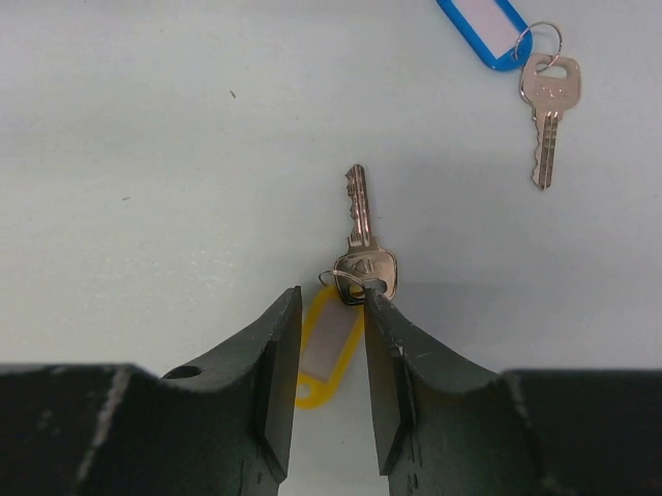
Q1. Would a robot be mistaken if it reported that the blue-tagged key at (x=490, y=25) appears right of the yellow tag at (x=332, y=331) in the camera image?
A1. No.

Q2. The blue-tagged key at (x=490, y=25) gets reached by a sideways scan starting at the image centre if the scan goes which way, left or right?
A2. Right.

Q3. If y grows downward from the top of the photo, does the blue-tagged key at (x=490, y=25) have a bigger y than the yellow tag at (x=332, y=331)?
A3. No.

